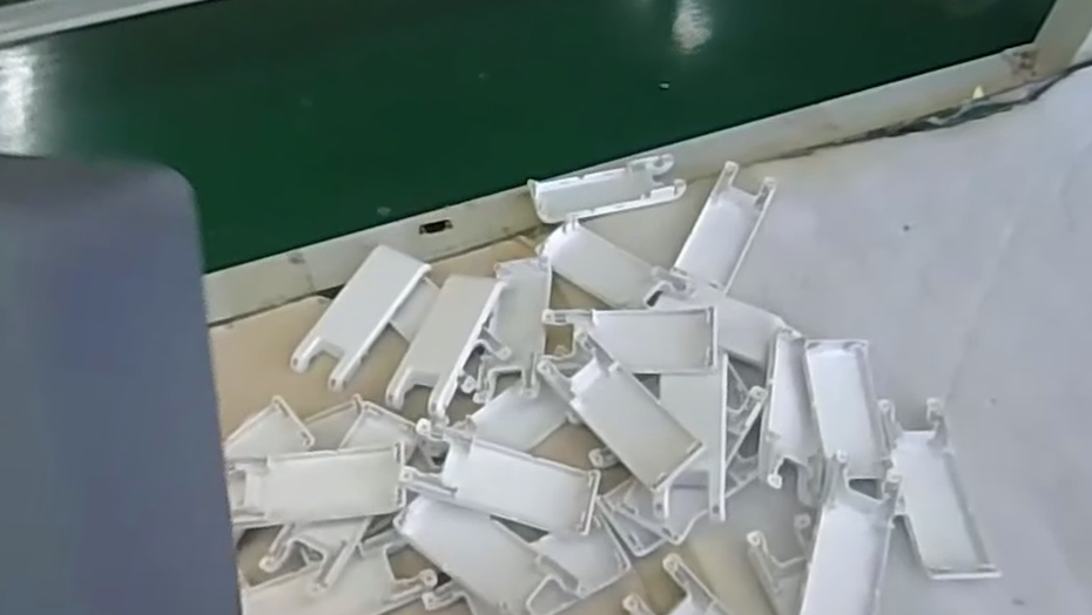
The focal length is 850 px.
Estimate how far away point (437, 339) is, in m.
0.52
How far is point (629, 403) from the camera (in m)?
0.47
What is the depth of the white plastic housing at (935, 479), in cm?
47.7
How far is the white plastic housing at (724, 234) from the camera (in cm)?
57.6
